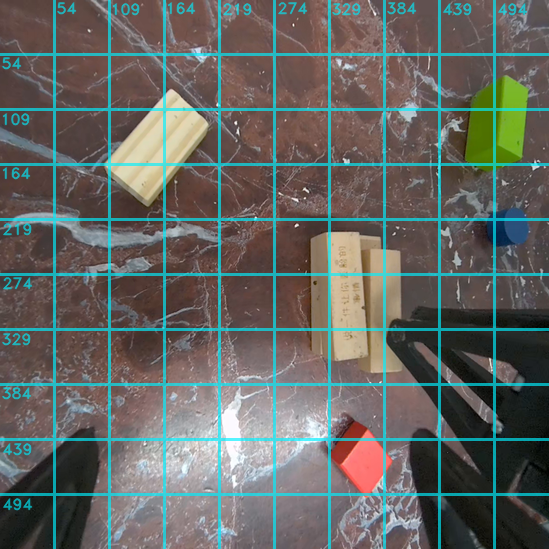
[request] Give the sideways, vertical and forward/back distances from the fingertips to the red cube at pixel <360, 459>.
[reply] right 72 mm, down 109 mm, forward 70 mm
